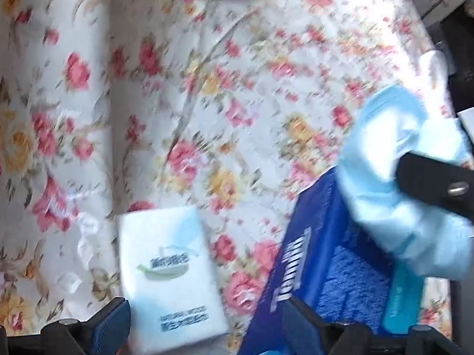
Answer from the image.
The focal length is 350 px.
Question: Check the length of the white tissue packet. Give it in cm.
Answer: 7.1

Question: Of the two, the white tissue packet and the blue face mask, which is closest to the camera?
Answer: blue face mask

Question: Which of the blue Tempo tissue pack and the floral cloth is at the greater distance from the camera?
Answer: blue Tempo tissue pack

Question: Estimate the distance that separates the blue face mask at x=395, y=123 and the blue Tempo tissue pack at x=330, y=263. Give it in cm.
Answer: 7.6

